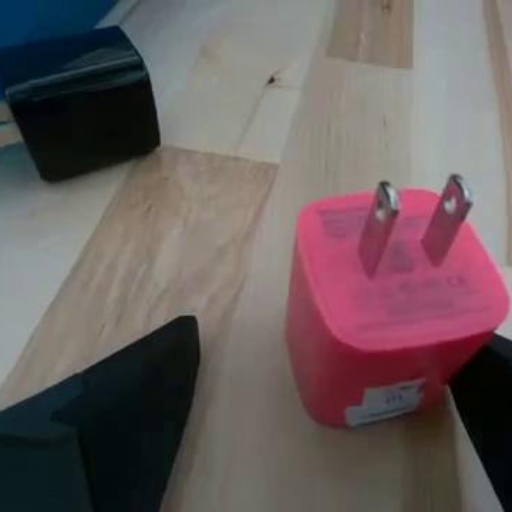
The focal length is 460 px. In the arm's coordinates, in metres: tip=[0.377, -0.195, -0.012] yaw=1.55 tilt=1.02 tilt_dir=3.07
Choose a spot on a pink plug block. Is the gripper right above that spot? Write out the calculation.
Pink plug block: at (394, 307)
Going straight down, the gripper lands at: (323, 340)
Gap right in the image: about 0.005 m
Gap up in the image: about -0.013 m, after correcting for the viewing angle (in raw pixels, the point is above the landing spot)
Image right, in the arm's axes = (cos(yaw), sin(yaw)) = (cos(1.55), sin(1.55)) = (0.021, 1.000)
Image up, in the arm's axes = (-sin(yaw), cos(yaw)) = (-1.000, 0.021)
Move = gap right * image right + gap up * image up = 0.005 * (0.021, 1.000) + (-0.013) * (-1.000, 0.021) = (0.013, 0.005) m
Target = tip + move = (0.377, -0.195) + (0.013, 0.005) = (0.390, -0.190) m
Length of the move = sqrt(0.013^2 + 0.005^2) = 0.014 m
Lined up (within 0.02 m)? 0.014 < 0.02, so yes
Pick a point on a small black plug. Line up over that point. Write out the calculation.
Small black plug: at (78, 104)
Going straight down, the gripper lands at: (323, 340)
Gap right in the image: about -0.067 m
Gap up in the image: about 0.058 m
Image right, in the arm's axes = (cos(yaw), sin(yaw)) = (cos(1.55), sin(1.55)) = (0.021, 1.000)
Image up, in the arm's axes = (-sin(yaw), cos(yaw)) = (-1.000, 0.021)
Move = gap right * image right + gap up * image up = -0.067 * (0.021, 1.000) + 0.058 * (-1.000, 0.021) = (-0.059, -0.066) m
Target = tip + move = (0.377, -0.195) + (-0.059, -0.066) = (0.318, -0.261) m
Length of the move = sqrt((-0.059)^2 + (-0.066)^2) = 0.089 m
Lined up before the move (within 0.02 m)? 0.089 >= 0.02, so no
